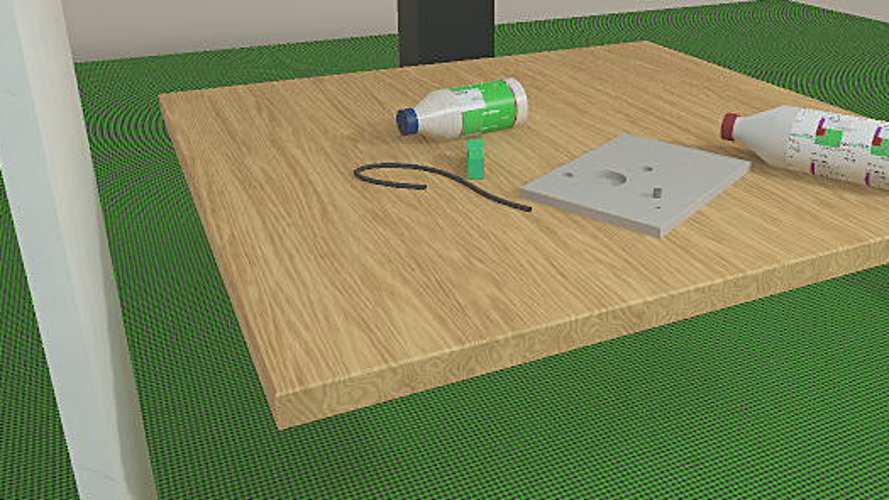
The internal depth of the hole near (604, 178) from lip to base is 0.9 centimetres.
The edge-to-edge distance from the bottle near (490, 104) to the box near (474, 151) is 4.4 centimetres.
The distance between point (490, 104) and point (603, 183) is 18.8 centimetres.
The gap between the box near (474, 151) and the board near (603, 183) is 5.6 centimetres.
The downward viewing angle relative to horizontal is 27 degrees.
